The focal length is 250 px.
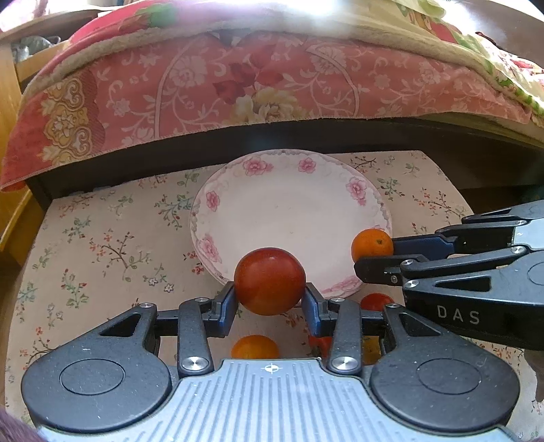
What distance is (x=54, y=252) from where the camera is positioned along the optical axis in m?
0.22

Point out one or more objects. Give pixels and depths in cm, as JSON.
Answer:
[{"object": "pink cover", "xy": [238, 85], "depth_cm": 25.2}, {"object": "floral table cloth", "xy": [102, 245], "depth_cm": 22.9}, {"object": "large red tomato", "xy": [269, 281], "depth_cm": 12.9}]

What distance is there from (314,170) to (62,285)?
302 mm

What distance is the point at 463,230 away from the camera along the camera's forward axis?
5.07 inches

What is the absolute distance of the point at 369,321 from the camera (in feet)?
0.31

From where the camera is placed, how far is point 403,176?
30.2 centimetres

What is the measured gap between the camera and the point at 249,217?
24.7cm

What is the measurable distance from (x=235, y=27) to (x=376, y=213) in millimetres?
250

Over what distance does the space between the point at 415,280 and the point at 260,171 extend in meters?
0.21

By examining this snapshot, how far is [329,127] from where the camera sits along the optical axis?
30.0 centimetres

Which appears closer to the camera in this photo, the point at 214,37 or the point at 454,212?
the point at 214,37

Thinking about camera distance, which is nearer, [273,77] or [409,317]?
[409,317]

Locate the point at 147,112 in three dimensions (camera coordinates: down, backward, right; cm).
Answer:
(-13.6, -24.7, -14.3)

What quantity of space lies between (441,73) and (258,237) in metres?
0.36

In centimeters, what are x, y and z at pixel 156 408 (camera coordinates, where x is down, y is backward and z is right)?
(4.0, -4.2, -2.6)

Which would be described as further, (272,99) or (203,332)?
(272,99)

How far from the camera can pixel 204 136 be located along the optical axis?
28.0 centimetres

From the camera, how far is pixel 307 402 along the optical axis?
0.140ft
